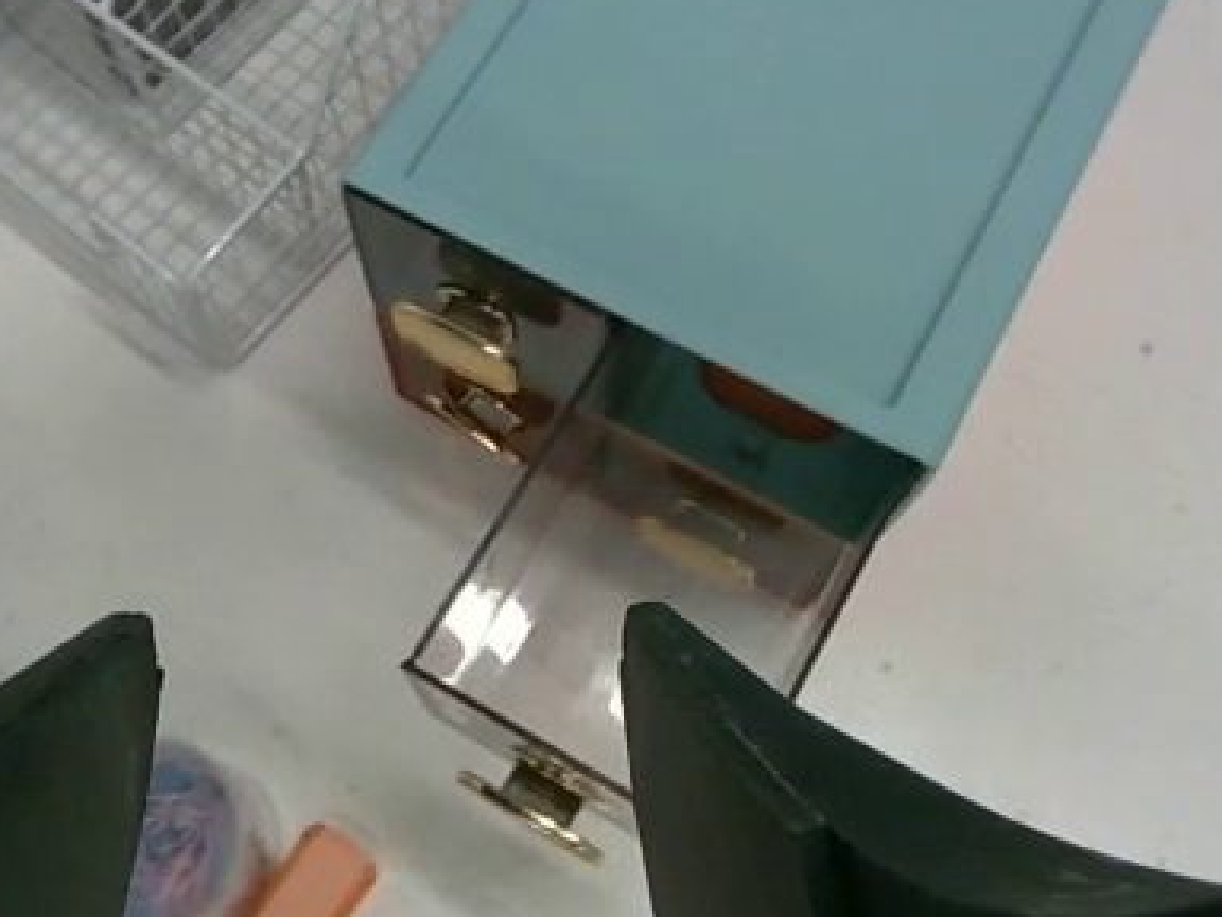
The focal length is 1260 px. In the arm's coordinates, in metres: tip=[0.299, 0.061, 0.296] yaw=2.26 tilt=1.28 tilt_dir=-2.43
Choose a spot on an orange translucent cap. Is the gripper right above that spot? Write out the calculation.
Orange translucent cap: at (323, 880)
Where the gripper would land: (469, 873)
Offset right in the image ≈ -0.046 m
Offset up in the image ≈ -0.002 m
Image right, in the arm's axes = (cos(yaw), sin(yaw)) = (cos(2.26), sin(2.26)) = (-0.636, 0.772)
Image up, in the arm's axes = (-sin(yaw), cos(yaw)) = (-0.772, -0.636)
Move = offset right × image right + offset up × image up = -0.046 × (-0.636, 0.772) + (-0.002) × (-0.772, -0.636) = (0.031, -0.034) m
Goal = tip + move = (0.299, 0.061) + (0.031, -0.034) = (0.330, 0.027) m
Distance to move = √(0.031² + (-0.034)²) = 0.046 m
Lined up (within 0.02 m)? 0.046 ≥ 0.02, so no
